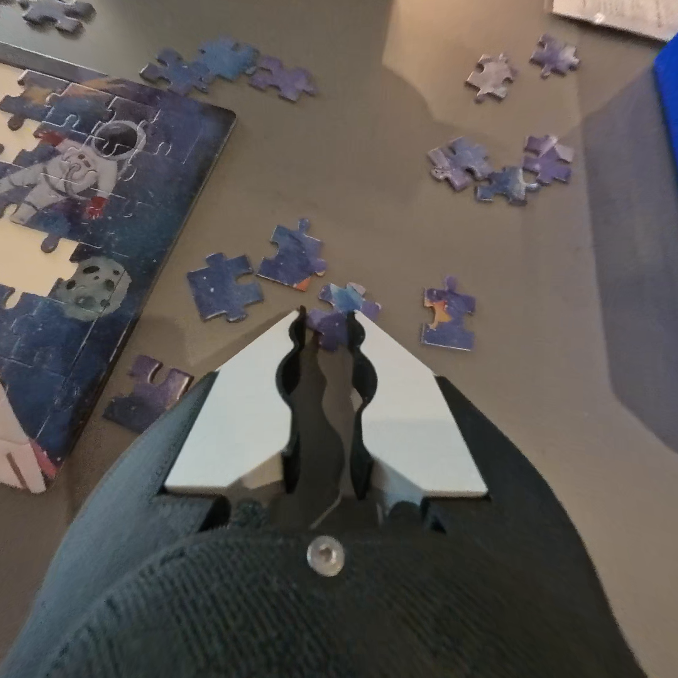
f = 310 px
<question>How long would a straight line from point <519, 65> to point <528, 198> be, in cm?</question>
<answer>11.1</answer>
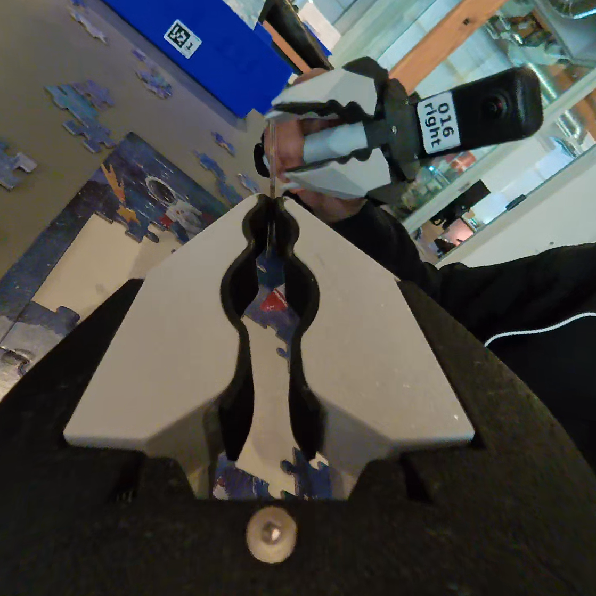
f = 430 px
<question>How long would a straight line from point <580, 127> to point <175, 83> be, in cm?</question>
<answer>492.5</answer>
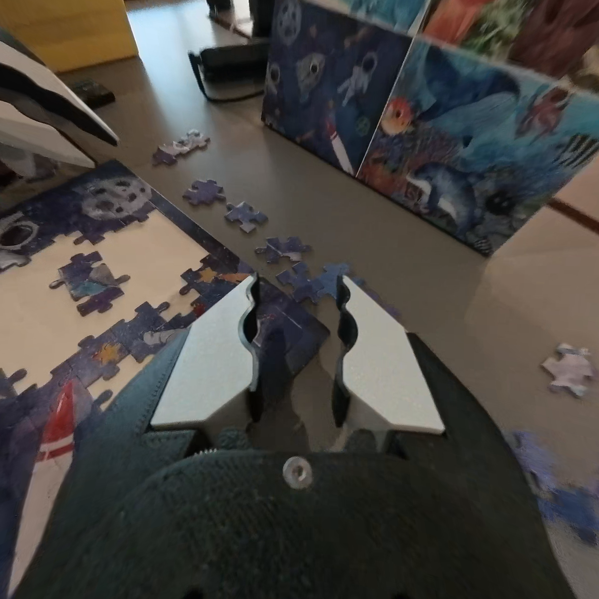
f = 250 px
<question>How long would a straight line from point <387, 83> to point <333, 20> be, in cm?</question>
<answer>7.5</answer>
